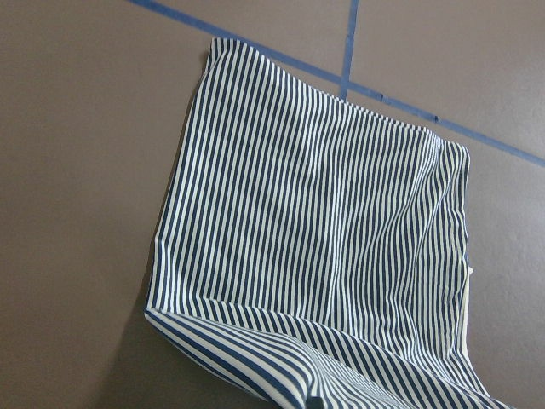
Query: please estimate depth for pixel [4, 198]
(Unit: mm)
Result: 297 millimetres
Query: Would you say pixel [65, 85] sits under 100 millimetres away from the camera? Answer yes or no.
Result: No
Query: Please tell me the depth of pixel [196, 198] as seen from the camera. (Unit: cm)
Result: 35 centimetres
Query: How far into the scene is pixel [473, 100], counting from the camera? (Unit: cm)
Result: 50 centimetres
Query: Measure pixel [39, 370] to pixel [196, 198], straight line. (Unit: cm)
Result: 17 centimetres
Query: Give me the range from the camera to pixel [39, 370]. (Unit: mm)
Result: 289 millimetres
